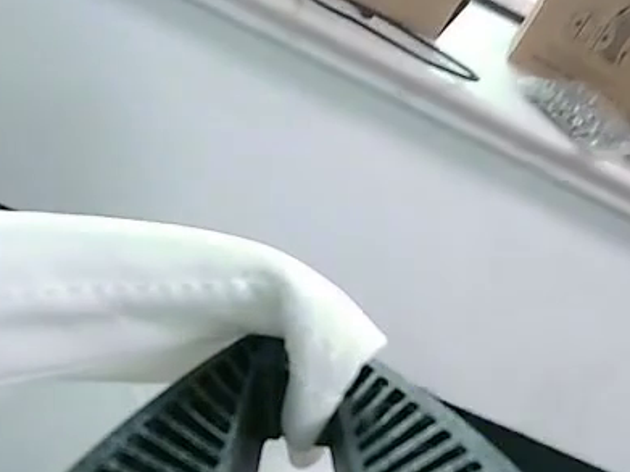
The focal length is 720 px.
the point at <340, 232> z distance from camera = 23.4 in
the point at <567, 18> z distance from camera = 22.6 in
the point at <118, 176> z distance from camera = 23.6 in
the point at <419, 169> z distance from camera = 21.8 in
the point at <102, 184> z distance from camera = 23.9 in
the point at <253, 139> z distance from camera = 22.2 in
